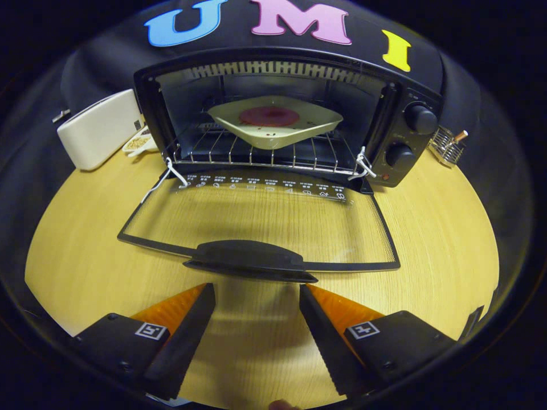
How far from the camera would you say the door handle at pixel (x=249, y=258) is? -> 14.3 cm.
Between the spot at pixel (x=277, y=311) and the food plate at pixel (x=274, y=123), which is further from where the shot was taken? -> The food plate at pixel (x=274, y=123).
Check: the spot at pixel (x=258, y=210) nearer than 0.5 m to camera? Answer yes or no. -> Yes.
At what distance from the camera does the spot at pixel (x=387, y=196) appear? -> 25.8 cm.
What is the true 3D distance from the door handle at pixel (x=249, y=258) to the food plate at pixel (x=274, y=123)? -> 18.6 cm.
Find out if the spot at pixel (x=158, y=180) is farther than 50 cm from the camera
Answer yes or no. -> No.
